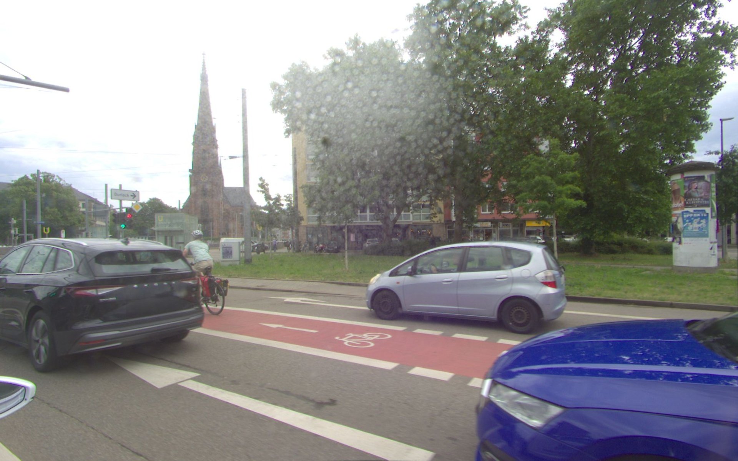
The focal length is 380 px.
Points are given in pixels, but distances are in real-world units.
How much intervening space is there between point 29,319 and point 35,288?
1.45 feet

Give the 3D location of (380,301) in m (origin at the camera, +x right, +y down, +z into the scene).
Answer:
(0.21, 1.22, 7.48)

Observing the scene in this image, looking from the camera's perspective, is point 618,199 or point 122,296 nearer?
point 122,296

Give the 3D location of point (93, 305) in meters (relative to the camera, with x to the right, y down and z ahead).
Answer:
(-3.11, 0.74, 4.25)

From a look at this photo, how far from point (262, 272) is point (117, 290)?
14.2 metres

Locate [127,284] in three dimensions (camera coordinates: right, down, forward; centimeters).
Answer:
(-289, 53, 449)

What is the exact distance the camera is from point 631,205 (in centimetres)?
2270

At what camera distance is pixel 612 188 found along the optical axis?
25313mm

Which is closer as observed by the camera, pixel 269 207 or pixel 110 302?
pixel 110 302

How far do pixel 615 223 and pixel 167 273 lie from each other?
2592 centimetres

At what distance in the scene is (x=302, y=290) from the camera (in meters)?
12.1

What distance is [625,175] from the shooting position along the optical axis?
26.7 metres

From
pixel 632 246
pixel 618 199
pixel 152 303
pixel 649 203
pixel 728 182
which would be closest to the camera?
pixel 152 303

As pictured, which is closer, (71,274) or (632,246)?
(71,274)

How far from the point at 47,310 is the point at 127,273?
1291 mm

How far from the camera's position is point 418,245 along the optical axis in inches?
1253

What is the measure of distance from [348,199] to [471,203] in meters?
15.6

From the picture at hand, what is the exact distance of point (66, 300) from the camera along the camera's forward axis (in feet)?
14.2

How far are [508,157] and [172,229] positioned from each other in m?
32.1

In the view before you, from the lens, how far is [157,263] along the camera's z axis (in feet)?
18.8

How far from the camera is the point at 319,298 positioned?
34.5 ft

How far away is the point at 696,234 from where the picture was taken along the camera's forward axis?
14.5m

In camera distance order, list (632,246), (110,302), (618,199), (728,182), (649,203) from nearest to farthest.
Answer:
(110,302) → (728,182) → (649,203) → (618,199) → (632,246)
